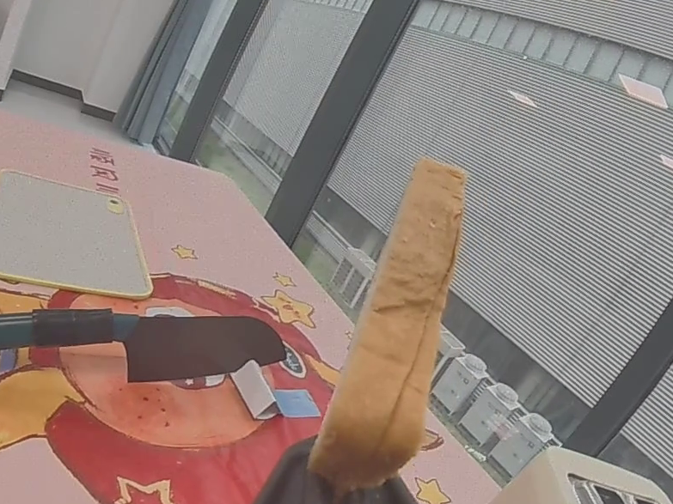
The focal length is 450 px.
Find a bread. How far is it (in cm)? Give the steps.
Location: (398, 336)
Edge pixels: (360, 317), (438, 344)
Size in pixels = √((438 - 360)² + (344 - 317)²) = 83 px
Physical size ≈ 1.5 cm
Distance = focal length · physical size / size in pixels = 450 · 1.5 / 83 = 8.1 cm
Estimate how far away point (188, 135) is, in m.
3.04
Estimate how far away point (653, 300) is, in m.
0.92
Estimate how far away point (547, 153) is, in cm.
122.2
